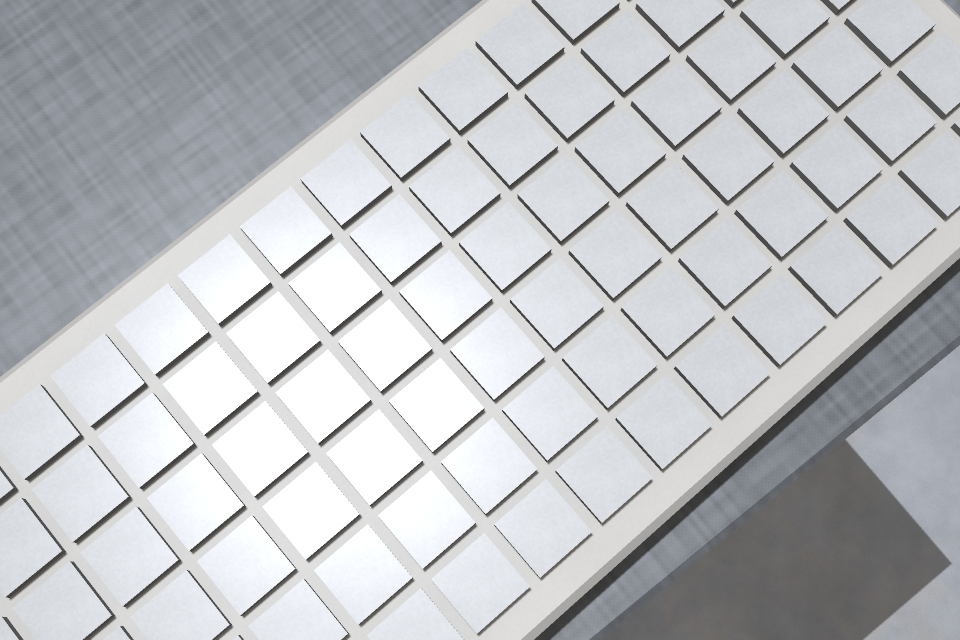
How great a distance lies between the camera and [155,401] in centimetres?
29.5

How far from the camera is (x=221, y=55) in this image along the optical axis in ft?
1.100

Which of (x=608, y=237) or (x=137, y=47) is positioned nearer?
(x=608, y=237)

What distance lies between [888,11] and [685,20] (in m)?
0.052

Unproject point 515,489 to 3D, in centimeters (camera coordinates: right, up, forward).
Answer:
(0.8, -4.0, 29.3)

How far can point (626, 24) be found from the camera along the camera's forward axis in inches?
12.55

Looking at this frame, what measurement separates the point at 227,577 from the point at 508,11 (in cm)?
15.7

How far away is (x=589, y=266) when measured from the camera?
303mm

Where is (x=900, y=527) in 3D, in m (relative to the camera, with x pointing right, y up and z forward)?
(0.308, -0.152, 0.916)

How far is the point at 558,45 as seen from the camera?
0.317m

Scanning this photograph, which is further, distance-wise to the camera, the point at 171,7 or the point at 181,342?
the point at 171,7

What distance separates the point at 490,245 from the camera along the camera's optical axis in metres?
0.305

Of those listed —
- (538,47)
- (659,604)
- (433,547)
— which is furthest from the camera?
(659,604)

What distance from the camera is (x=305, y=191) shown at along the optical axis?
31.1 centimetres

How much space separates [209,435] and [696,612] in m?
0.670

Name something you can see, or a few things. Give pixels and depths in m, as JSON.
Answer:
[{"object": "keyboard", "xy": [483, 324], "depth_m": 0.300}]

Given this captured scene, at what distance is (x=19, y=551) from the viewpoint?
0.941 feet

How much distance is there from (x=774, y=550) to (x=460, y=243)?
67.2 cm
